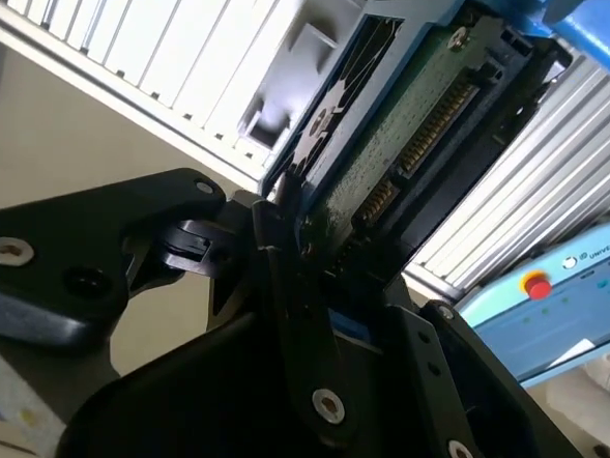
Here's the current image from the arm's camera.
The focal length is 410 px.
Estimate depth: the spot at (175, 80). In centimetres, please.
43.9cm
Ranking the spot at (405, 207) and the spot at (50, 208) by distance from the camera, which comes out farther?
the spot at (405, 207)
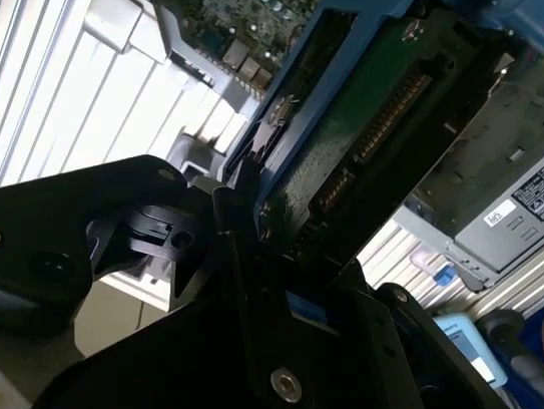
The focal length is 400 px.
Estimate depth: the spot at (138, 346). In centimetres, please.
6.8cm
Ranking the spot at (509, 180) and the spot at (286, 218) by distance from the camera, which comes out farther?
the spot at (509, 180)
